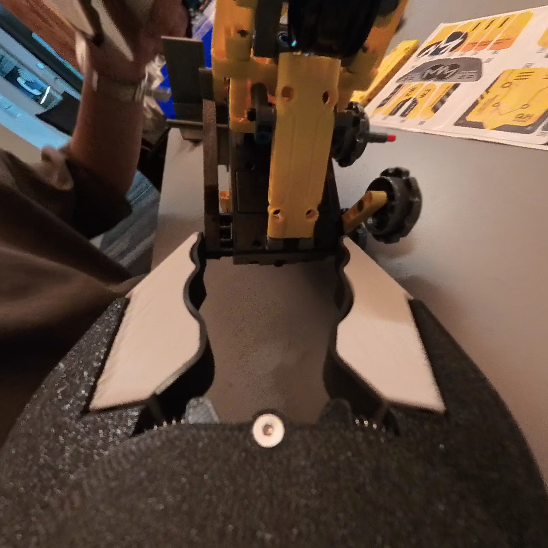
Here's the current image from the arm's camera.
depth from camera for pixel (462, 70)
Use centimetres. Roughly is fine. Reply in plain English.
I'd estimate 22 cm.
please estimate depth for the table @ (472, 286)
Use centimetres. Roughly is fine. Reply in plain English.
14 cm from the camera.
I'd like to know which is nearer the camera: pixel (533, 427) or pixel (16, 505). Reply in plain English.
Pixel (16, 505) is nearer.
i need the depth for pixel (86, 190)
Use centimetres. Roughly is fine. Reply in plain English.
Approximately 34 cm.
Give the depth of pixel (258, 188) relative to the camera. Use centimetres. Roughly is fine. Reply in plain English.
It's about 14 cm away.
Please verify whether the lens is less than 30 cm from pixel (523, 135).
yes
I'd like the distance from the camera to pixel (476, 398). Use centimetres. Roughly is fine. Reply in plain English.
Somewhere near 6 cm.
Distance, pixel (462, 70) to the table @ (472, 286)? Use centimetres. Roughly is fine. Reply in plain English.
approx 20 cm
